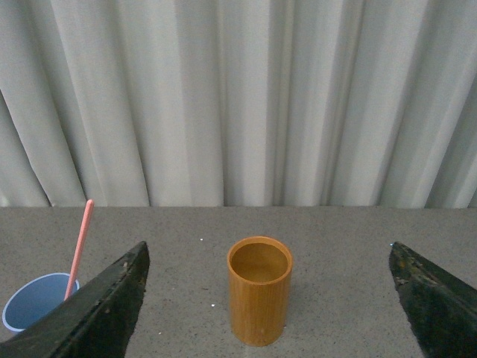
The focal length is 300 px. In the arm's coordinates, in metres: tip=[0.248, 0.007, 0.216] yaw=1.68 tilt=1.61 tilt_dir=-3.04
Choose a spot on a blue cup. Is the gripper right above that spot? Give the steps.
Blue cup: pixel (32, 300)
Going straight down, the gripper lands: below the picture
Gap right in the picture ≈ -0.273 m
Gap up in the picture ≈ 0.177 m
Picture right, in the arm's axes = (cos(yaw), sin(yaw)) = (cos(1.68), sin(1.68)) = (-0.109, 0.994)
Picture up, in the arm's axes = (-sin(yaw), cos(yaw)) = (-0.994, -0.109)
Move = gap right × picture right + gap up × picture up = -0.273 × (-0.109, 0.994) + 0.177 × (-0.994, -0.109) = (-0.146, -0.291) m
Goal = tip + move = (0.248, 0.007) + (-0.146, -0.291) = (0.102, -0.284) m
Distance to move = √((-0.146)² + (-0.291)²) = 0.326 m
Lined up (within 0.02 m)? 0.326 ≥ 0.02, so no
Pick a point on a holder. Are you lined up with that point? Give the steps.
Holder: pixel (258, 298)
Going straight down, the gripper lands: below the picture
Gap right in the picture ≈ 0.010 m
Gap up in the picture ≈ 0.171 m
Picture right, in the arm's axes = (cos(yaw), sin(yaw)) = (cos(1.68), sin(1.68)) = (-0.109, 0.994)
Picture up, in the arm's axes = (-sin(yaw), cos(yaw)) = (-0.994, -0.109)
Move = gap right × picture right + gap up × picture up = 0.010 × (-0.109, 0.994) + 0.171 × (-0.994, -0.109) = (-0.171, -0.009) m
Goal = tip + move = (0.248, 0.007) + (-0.171, -0.009) = (0.077, -0.002) m
Distance to move = √((-0.171)² + (-0.009)²) = 0.171 m
Lined up (within 0.02 m)? 0.171 ≥ 0.02, so no
